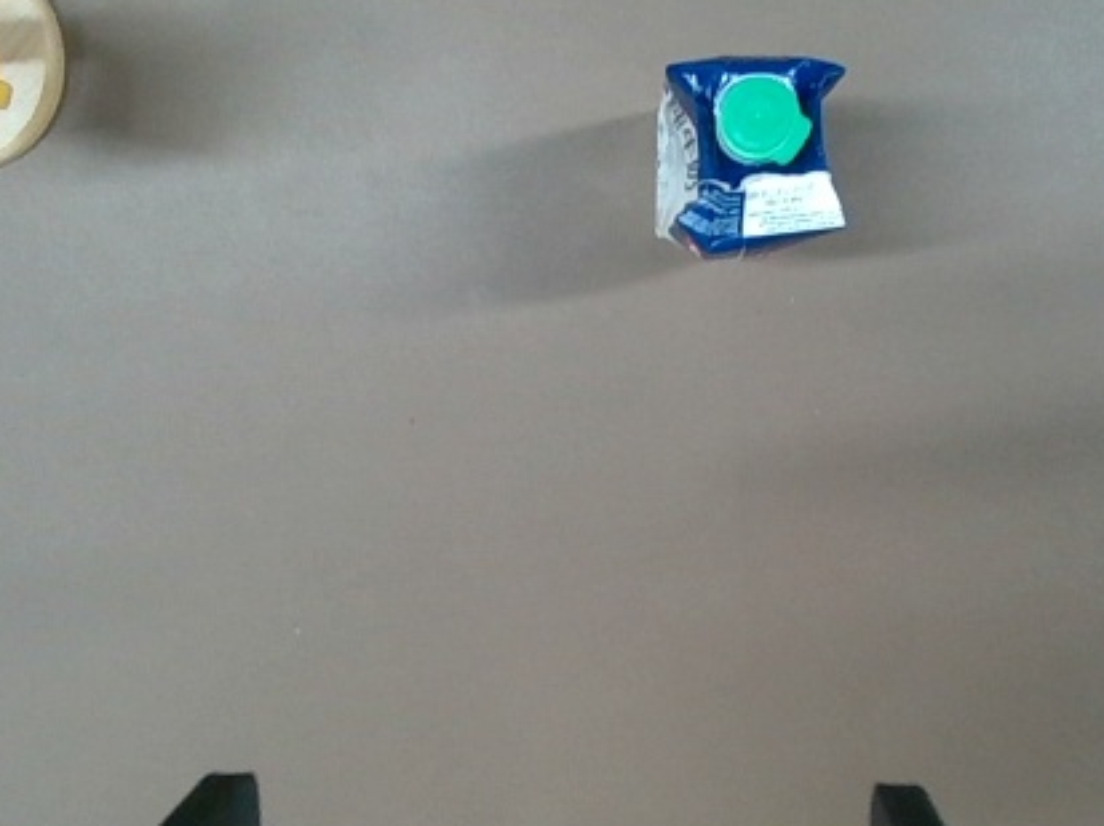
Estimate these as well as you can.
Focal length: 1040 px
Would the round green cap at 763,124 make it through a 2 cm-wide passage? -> No
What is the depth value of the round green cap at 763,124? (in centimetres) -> The round green cap at 763,124 sits about 38.4 cm away.
